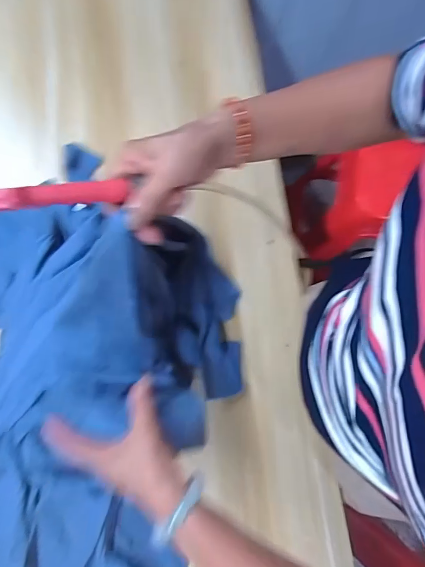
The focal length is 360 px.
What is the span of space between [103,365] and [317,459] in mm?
406

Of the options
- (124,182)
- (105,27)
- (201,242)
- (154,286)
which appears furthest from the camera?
(105,27)

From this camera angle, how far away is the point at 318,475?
0.62 metres

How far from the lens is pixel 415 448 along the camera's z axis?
0.851 feet

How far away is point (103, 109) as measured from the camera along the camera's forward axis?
3.340 feet

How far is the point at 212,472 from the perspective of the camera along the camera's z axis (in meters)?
0.61

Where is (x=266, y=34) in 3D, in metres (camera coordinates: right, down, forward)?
(0.146, -0.741, 1.102)

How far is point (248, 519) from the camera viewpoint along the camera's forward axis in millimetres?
574

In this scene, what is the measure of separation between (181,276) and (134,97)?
0.83 meters

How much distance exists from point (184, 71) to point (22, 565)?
1.26 metres

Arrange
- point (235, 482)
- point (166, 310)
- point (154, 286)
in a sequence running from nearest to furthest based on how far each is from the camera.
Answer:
point (154, 286) → point (166, 310) → point (235, 482)

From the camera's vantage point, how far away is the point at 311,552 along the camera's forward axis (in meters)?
0.55

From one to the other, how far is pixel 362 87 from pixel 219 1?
879mm

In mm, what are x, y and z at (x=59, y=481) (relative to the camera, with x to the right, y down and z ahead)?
(-200, 253, 439)

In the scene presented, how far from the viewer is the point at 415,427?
0.859 ft

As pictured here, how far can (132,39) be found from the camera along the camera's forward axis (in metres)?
0.99

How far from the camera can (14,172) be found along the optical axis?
841 millimetres

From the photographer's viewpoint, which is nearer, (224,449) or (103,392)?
(103,392)

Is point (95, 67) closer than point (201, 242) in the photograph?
No

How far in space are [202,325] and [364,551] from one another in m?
0.85

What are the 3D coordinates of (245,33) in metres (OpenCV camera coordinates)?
(0.085, -0.745, 1.096)

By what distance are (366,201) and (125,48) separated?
782 mm
